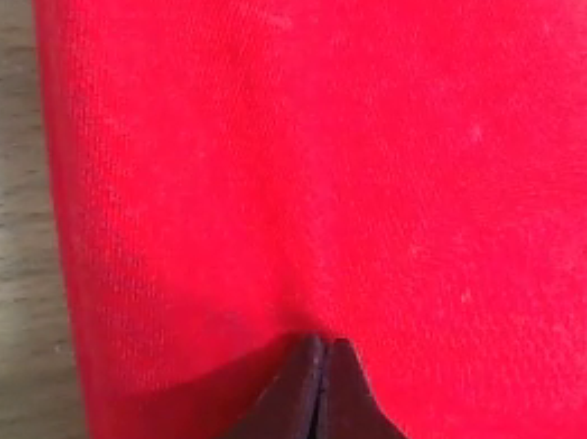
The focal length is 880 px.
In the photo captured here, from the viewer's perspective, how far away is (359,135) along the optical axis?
0.15 metres

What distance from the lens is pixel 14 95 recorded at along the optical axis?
0.13m

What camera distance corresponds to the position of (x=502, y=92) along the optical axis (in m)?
0.15

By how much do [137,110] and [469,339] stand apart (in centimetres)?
7.4

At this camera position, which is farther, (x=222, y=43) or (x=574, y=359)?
(x=574, y=359)

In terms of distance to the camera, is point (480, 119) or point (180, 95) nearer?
point (180, 95)

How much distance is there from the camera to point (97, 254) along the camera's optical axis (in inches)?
5.13

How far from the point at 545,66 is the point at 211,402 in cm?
8.4

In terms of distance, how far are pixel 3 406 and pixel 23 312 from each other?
1.5cm

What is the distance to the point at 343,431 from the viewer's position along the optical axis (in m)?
0.10

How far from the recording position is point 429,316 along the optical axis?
0.516ft

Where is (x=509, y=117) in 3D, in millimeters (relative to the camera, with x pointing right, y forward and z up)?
(39, 157, 18)

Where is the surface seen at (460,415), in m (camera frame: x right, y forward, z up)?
(0.032, 0.165, -0.037)

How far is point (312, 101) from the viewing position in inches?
5.56

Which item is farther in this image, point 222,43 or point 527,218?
point 527,218

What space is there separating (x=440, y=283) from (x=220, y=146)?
0.159 feet

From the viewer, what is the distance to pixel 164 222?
0.437ft

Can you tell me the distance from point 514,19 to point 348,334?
0.206ft

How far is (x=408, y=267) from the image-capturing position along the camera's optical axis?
0.15m

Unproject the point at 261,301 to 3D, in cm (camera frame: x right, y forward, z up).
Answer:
(-0.5, 14.4, -1.3)
